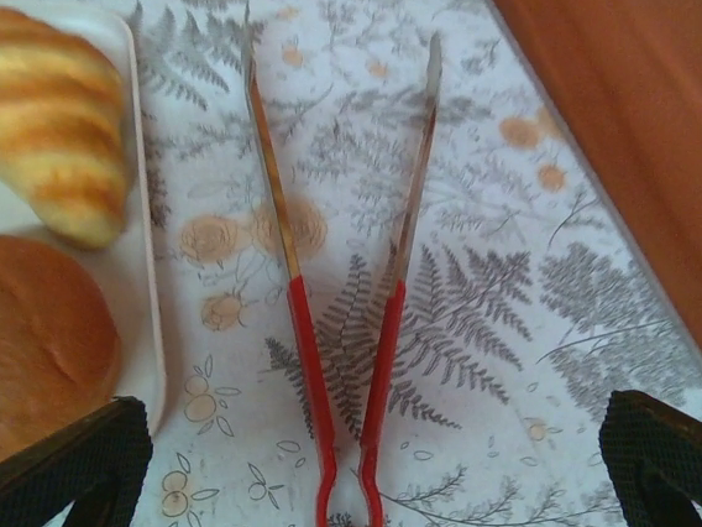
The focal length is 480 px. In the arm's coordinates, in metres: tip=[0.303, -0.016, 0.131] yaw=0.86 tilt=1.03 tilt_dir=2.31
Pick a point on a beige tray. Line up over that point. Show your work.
Beige tray: at (147, 329)
Where the gripper would land: (317, 485)
Gap right in the image ≈ -0.078 m
Gap up in the image ≈ 0.060 m
Image right, in the arm's axes = (cos(yaw), sin(yaw)) = (cos(0.86), sin(0.86)) = (0.652, 0.758)
Image up, in the arm's axes = (-sin(yaw), cos(yaw)) = (-0.758, 0.652)
Move = gap right × image right + gap up × image up = -0.078 × (0.652, 0.758) + 0.060 × (-0.758, 0.652) = (-0.096, -0.020) m
Target = tip + move = (0.303, -0.016) + (-0.096, -0.020) = (0.207, -0.036) m
Length of the move = √((-0.096)² + (-0.020)²) = 0.098 m
Lined up to begin with (within 0.02 m)? 0.098 ≥ 0.02, so no
